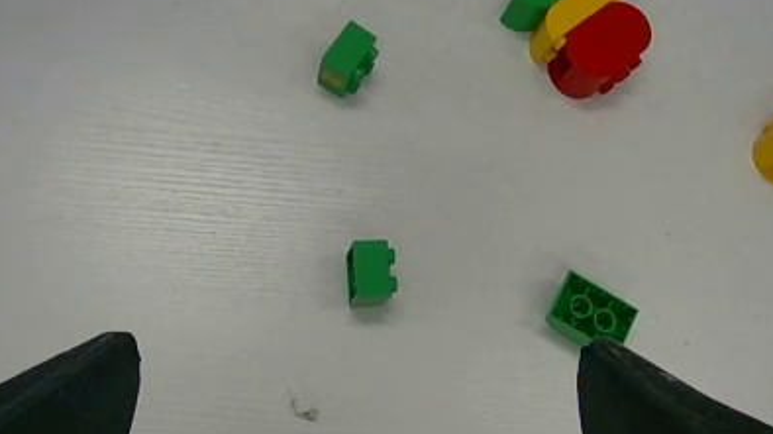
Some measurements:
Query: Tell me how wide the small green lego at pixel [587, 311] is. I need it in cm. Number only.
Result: 4.5
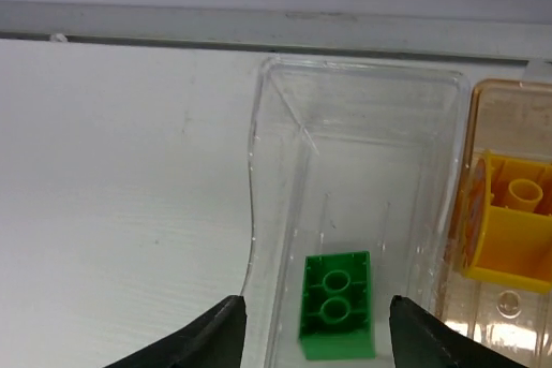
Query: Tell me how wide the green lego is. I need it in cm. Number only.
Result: 3.0
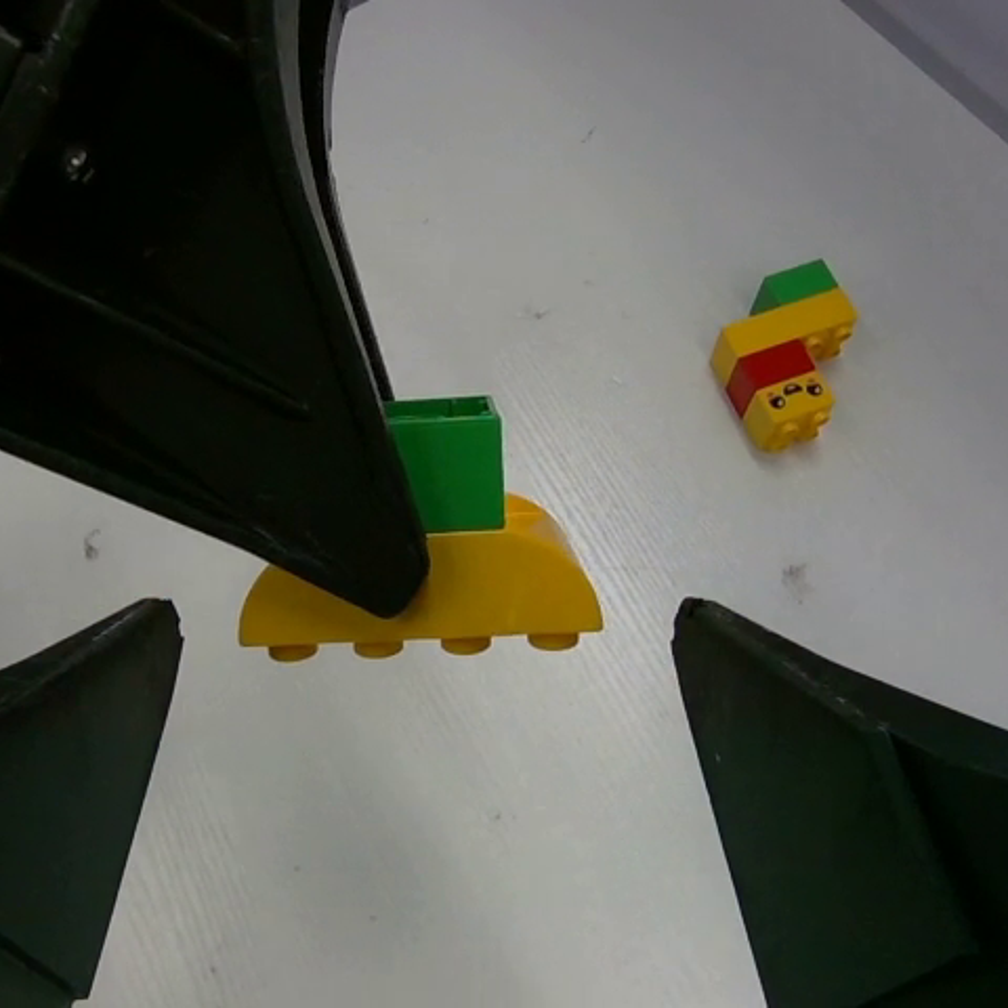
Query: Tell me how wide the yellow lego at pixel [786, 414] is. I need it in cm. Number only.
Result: 2.9
